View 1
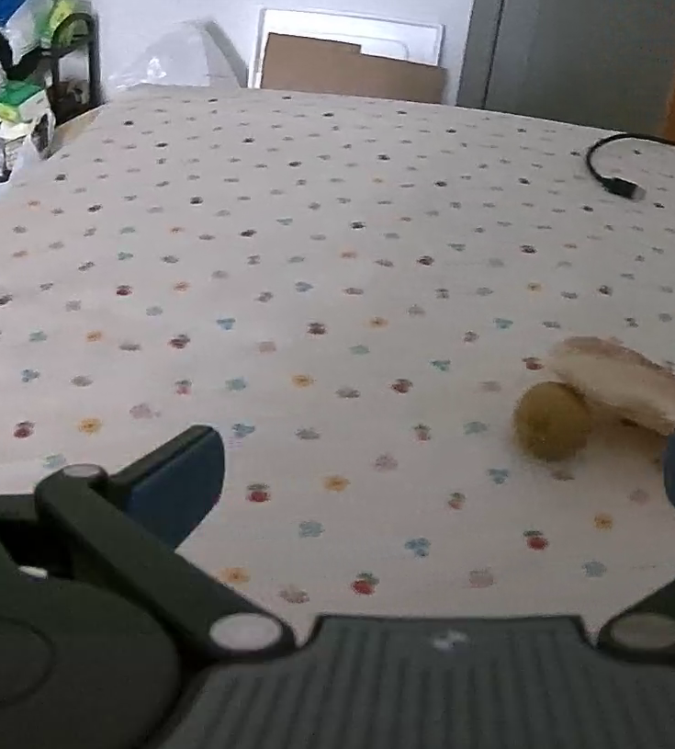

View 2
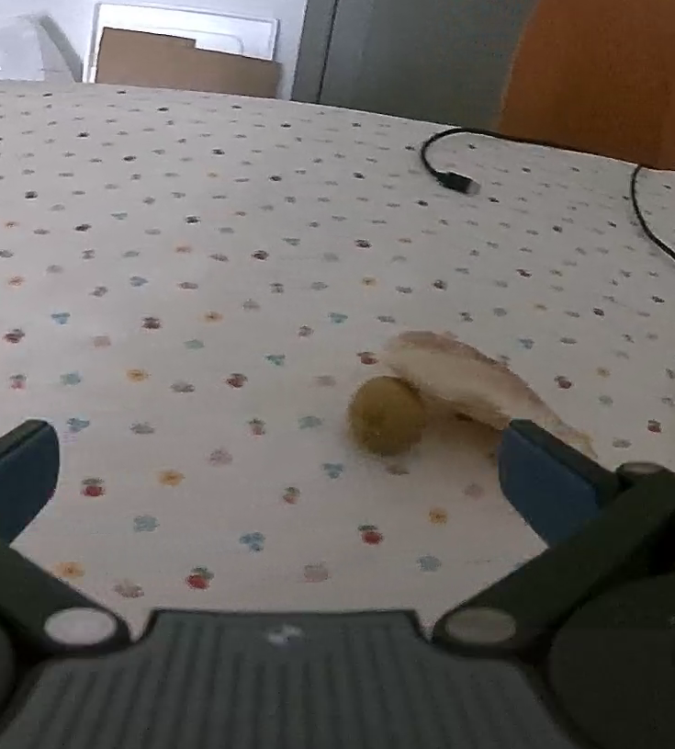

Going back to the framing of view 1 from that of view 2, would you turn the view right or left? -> left
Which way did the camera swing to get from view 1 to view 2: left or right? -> right
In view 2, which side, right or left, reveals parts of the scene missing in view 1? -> right
